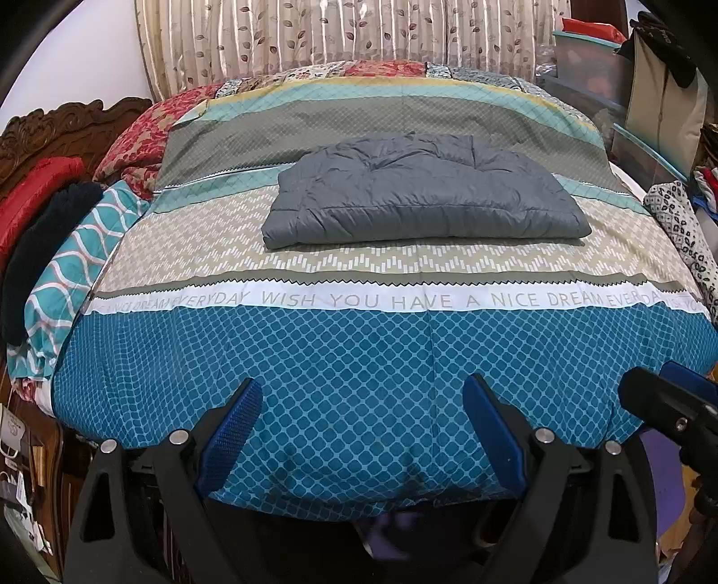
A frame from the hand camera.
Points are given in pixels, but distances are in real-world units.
Operator: From pixel x=203, y=106, how far is pixel x=484, y=229?
Robot: 87.3 centimetres
Operator: Which sits in front relative to the camera, pixel x=241, y=495 or pixel x=484, y=229?
Robot: pixel x=241, y=495
Operator: Find the depth of pixel x=296, y=444.
Robot: 21.5 centimetres
Operator: Give the depth of pixel x=152, y=236 relative to the camera.
Robot: 50.1 centimetres
Operator: Which one's nearer, pixel x=271, y=131 or pixel x=335, y=247?
Robot: pixel x=335, y=247
Operator: Pixel x=203, y=106: less than 100 centimetres from camera?
Robot: yes
Operator: distance between pixel x=335, y=247 and pixel x=271, y=131?
Robot: 46.8 centimetres
